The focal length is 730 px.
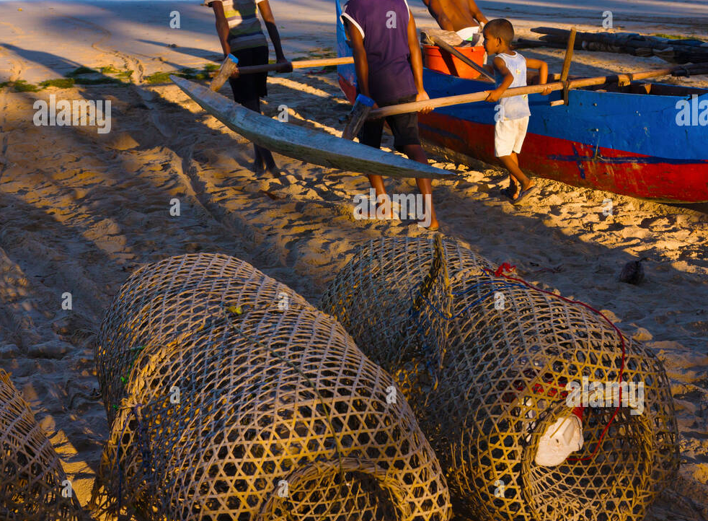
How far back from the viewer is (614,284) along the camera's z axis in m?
5.26

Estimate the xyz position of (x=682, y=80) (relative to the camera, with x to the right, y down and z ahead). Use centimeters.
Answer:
(446, -244, 966)

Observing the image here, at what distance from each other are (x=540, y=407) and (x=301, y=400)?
37.4 inches

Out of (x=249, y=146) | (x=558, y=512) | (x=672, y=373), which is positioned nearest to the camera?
(x=558, y=512)

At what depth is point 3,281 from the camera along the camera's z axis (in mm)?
5580

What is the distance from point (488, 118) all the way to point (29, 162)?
4826mm

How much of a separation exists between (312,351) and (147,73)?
31.0ft

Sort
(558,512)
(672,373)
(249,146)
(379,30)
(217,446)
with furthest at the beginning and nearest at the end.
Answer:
(249,146)
(379,30)
(672,373)
(558,512)
(217,446)

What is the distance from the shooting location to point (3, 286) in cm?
551

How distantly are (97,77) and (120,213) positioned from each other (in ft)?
16.3

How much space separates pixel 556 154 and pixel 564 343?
422cm

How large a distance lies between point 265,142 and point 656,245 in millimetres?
3249

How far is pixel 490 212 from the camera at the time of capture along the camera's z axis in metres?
6.65

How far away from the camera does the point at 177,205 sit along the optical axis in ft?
22.2

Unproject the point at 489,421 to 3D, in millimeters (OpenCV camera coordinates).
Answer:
(531, 628, 2854)

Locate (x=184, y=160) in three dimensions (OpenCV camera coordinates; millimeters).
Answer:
(-1824, -1082, 7984)

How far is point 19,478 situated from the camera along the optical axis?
8.50ft

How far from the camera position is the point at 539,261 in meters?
5.69

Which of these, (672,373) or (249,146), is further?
(249,146)

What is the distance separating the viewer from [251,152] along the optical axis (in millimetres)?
8145

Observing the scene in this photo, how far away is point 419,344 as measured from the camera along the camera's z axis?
10.9 ft

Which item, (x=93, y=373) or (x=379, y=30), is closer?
(x=93, y=373)
